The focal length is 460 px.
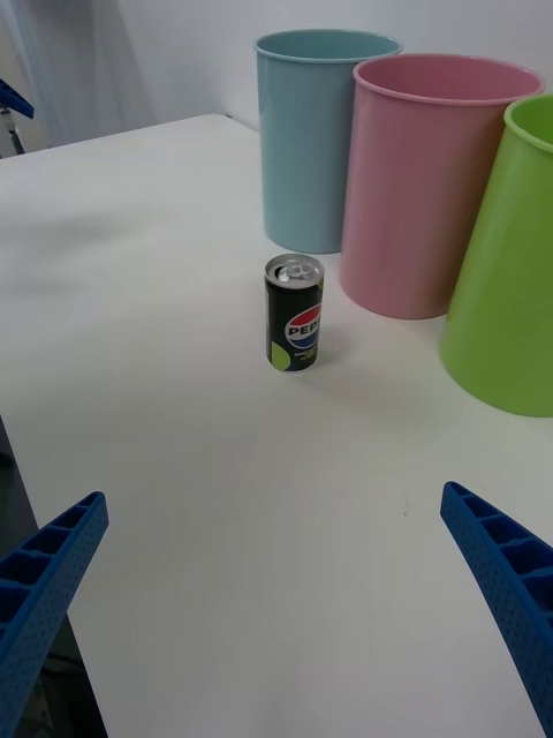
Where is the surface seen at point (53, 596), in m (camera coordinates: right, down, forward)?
(-0.051, 0.052, 0.104)

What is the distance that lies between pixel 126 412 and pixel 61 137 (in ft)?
8.257

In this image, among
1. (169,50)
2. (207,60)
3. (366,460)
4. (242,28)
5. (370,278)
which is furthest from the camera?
(169,50)

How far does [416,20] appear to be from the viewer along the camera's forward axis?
565 millimetres

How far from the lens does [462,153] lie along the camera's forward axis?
1.221 ft

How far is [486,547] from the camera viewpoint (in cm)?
11.1

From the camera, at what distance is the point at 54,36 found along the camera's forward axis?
1769 mm

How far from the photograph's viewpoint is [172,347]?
47.4cm

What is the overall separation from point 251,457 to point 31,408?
0.697 feet

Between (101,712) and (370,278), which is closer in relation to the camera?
(101,712)

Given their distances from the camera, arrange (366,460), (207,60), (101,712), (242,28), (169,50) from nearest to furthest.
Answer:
(101,712) → (366,460) → (242,28) → (207,60) → (169,50)

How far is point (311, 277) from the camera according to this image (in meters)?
0.387

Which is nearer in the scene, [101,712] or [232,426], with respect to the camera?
[101,712]

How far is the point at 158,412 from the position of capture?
0.414 m

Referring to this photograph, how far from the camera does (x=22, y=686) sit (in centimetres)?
8.9

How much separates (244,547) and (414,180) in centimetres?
33.7

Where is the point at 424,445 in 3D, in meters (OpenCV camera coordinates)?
(0.131, 0.063, 0.387)

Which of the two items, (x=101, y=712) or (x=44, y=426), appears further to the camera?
(x=44, y=426)

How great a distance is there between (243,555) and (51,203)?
639 mm

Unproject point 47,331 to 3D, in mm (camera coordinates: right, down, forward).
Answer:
(-245, -45, 493)

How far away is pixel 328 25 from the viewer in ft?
2.219

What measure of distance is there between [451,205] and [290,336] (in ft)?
0.613

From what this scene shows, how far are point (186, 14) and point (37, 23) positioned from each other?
1371 millimetres
